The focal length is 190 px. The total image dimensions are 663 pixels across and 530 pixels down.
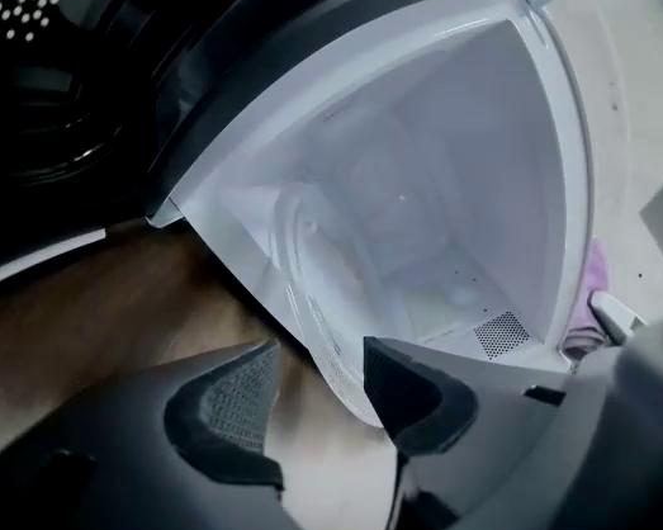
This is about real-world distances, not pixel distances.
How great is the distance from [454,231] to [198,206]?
0.38 metres

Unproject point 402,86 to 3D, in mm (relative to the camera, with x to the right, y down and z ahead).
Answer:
(80, -191, 152)

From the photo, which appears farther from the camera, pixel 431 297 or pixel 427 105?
pixel 431 297

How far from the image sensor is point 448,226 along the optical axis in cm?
33.0

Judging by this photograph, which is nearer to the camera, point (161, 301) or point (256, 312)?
point (161, 301)

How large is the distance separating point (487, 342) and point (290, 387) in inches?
9.01

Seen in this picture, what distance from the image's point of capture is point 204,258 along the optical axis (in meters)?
0.12

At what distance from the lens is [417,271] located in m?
0.36

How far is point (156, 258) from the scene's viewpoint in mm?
87

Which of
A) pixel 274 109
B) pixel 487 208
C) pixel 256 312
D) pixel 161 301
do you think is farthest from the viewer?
pixel 487 208

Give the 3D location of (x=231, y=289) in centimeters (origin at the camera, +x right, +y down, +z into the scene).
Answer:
(-7.3, 1.9, 13.0)

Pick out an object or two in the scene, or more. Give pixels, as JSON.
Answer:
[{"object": "glass turntable plate", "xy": [313, 299]}]

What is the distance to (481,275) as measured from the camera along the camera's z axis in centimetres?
26.3

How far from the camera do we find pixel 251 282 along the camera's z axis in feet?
0.38

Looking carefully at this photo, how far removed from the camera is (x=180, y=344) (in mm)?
83

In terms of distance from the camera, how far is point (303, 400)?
14.5 centimetres

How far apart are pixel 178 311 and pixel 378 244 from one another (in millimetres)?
352

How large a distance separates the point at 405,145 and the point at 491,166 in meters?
0.15
